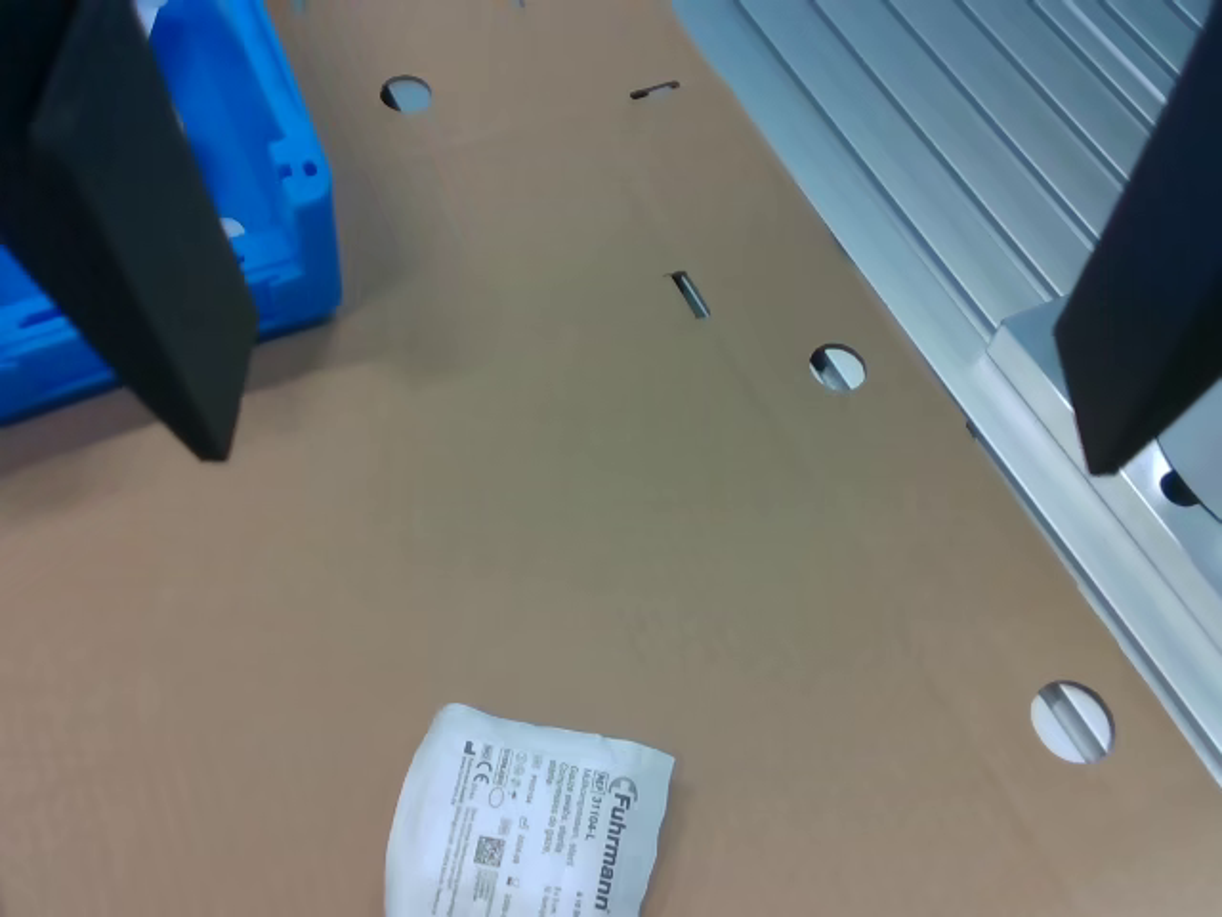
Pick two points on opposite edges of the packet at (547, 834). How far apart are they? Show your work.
Actual size ≈ 8.6 cm
Endpoints: (395, 804), (655, 856)
Size in pixels = √((655 − 395)² + (856 − 804)²) = 265 px
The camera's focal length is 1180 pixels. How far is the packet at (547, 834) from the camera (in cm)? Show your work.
Distance from the camera = focal length × actual size ÷ size in pixels = 1180 × 8.6 ÷ 265 = 38.3 cm
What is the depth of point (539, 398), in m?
0.494
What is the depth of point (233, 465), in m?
0.465
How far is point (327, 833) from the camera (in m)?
0.396
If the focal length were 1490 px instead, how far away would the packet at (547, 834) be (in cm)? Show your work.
Distance from the camera = focal length × actual size ÷ size in pixels = 1490 × 8.6 ÷ 265 = 48.4 cm
